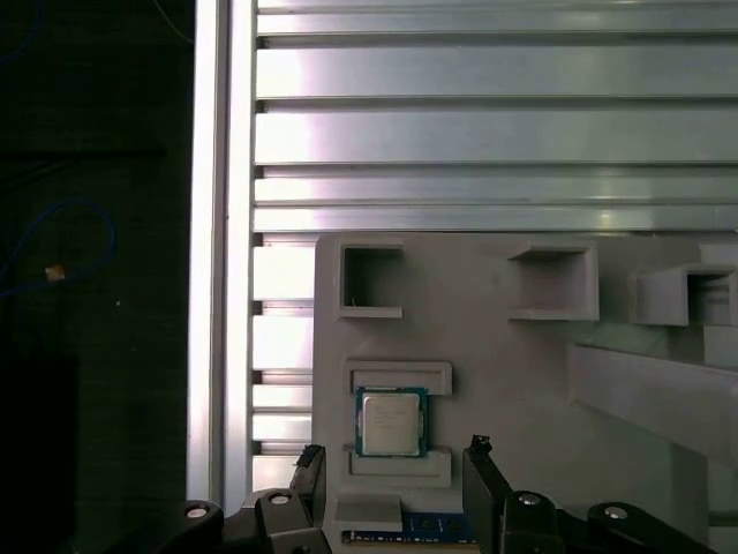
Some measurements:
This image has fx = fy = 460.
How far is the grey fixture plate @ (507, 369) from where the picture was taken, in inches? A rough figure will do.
about 10 in

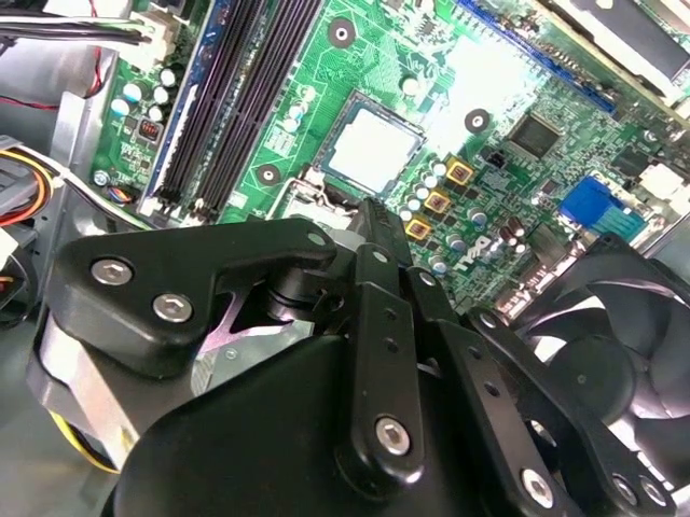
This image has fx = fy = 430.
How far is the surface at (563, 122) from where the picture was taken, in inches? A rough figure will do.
about 8 in

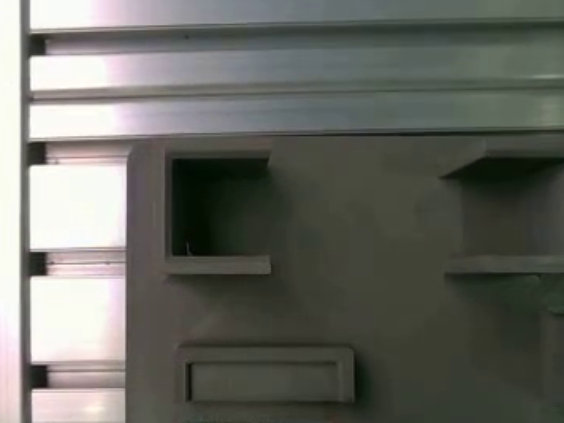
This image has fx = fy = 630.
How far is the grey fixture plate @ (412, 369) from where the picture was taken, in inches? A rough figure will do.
about 9 in

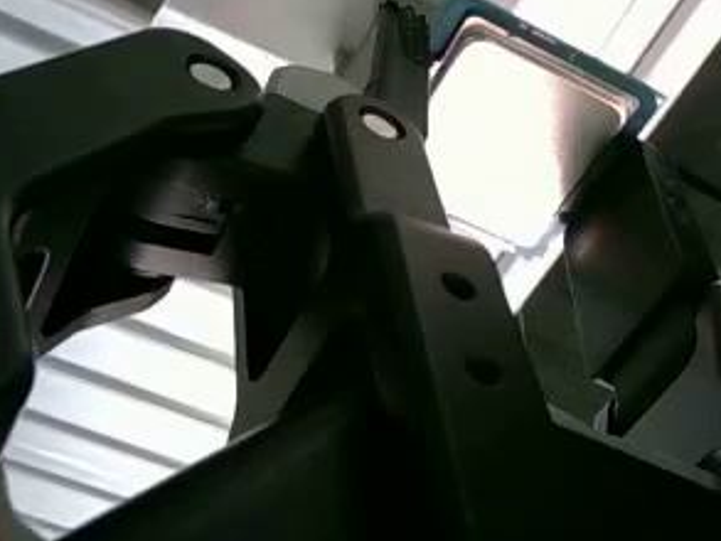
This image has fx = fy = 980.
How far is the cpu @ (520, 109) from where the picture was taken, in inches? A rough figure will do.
about 6 in

